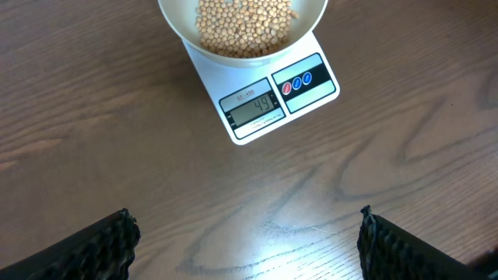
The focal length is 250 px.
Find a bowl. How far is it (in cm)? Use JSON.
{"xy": [184, 15], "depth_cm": 27.7}
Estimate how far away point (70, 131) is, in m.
0.324
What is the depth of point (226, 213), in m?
0.317
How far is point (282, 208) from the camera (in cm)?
31.9
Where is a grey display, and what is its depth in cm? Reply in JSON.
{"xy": [260, 106], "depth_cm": 31.3}
